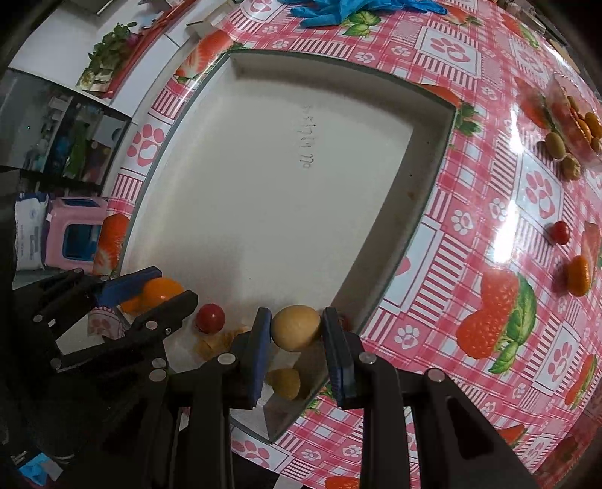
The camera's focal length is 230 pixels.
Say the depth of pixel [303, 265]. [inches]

7 inches.

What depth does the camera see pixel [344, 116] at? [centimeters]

I'd estimate 16 centimeters.

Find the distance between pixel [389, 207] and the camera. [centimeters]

The camera is 15 centimeters from pixel [389, 207].

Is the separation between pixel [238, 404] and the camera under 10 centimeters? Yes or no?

Yes.

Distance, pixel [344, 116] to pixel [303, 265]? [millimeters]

Close to 125 millimeters.

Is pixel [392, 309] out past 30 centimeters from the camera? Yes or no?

No.

